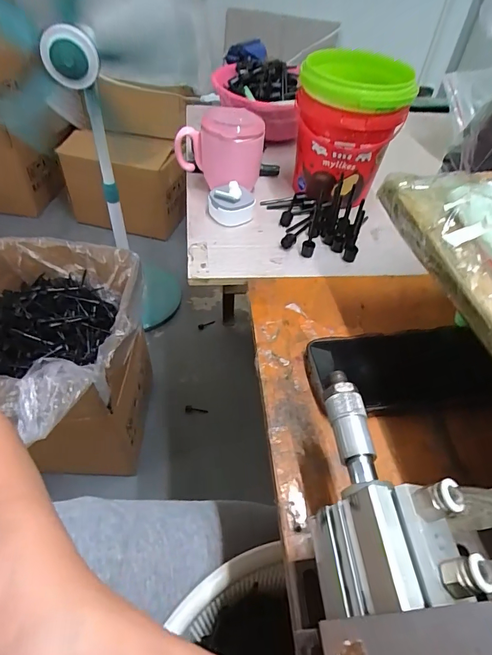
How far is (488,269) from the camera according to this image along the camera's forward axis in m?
0.246

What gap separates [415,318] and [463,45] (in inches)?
61.25

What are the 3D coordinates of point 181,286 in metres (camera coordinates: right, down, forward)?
(-0.276, -0.177, 1.705)

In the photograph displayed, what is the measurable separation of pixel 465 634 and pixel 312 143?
0.481 meters

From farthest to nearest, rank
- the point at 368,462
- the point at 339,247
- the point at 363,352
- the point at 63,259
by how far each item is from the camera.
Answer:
1. the point at 63,259
2. the point at 339,247
3. the point at 363,352
4. the point at 368,462

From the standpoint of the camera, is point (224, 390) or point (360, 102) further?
point (224, 390)

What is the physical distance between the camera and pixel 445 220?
0.280 metres

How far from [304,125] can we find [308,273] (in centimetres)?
19.1

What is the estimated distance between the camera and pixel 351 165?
1.610 ft

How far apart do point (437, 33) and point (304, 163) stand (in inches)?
54.43

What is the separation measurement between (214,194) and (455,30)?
4.922 ft

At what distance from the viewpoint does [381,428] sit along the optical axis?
1.062ft

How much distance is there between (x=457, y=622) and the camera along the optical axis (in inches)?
5.99

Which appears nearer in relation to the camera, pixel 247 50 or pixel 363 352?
pixel 363 352

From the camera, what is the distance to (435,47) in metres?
1.454

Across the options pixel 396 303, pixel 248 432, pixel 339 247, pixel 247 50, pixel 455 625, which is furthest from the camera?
pixel 248 432

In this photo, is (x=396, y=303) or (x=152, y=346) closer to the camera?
(x=396, y=303)

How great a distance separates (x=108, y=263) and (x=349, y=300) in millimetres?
624

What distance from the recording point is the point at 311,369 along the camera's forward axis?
346 mm

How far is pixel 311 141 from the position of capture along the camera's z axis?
49.1 cm

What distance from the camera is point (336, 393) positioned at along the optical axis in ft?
0.845

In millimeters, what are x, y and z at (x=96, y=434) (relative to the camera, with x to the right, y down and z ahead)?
(-299, 215, 793)

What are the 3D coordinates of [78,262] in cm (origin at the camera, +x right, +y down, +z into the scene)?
(-37.4, -14.4, 88.4)
